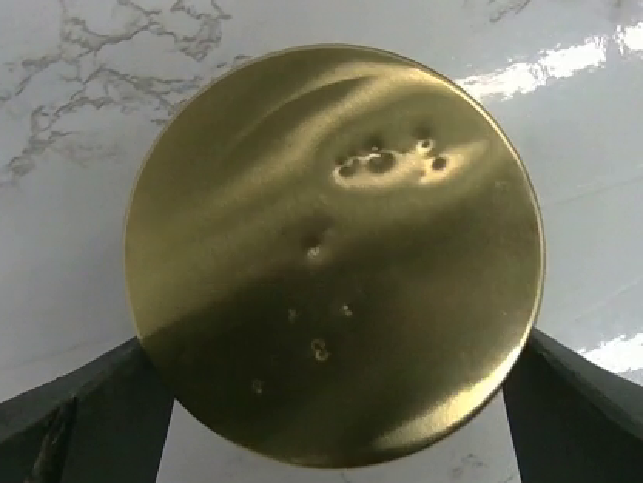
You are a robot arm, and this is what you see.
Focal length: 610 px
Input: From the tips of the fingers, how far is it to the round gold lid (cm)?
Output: 4.3 centimetres
